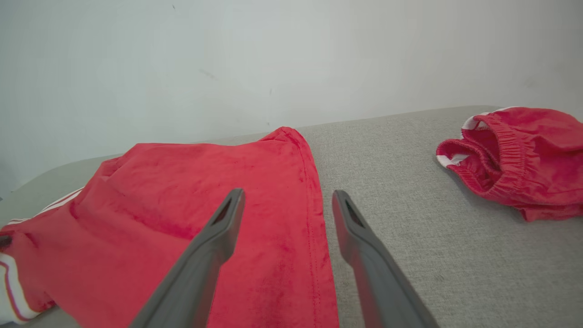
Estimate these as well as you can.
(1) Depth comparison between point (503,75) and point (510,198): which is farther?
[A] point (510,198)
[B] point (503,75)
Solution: [B] point (503,75)
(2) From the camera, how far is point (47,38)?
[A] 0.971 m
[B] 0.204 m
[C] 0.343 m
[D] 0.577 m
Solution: [D] 0.577 m
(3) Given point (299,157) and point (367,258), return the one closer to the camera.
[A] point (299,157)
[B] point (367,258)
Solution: [B] point (367,258)
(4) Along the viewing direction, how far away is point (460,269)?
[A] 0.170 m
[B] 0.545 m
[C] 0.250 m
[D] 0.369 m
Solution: [A] 0.170 m
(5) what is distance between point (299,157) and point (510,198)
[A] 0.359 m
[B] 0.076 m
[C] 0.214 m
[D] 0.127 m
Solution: [C] 0.214 m
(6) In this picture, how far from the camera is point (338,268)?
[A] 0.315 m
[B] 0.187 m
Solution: [B] 0.187 m
